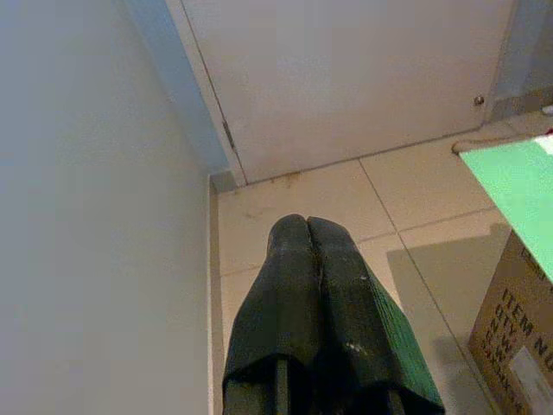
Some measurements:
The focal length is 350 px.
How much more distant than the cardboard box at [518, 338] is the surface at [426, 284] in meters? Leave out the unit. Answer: 0.323
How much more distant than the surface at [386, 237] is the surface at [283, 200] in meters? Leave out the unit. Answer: 0.164
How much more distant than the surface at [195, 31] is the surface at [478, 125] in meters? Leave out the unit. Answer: 0.327
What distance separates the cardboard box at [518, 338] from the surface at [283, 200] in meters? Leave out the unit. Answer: 0.742
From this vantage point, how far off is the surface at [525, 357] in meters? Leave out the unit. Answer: 0.565
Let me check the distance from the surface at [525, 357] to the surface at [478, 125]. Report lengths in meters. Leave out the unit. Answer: 0.887
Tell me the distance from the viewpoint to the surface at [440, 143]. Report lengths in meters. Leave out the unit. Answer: 1.188
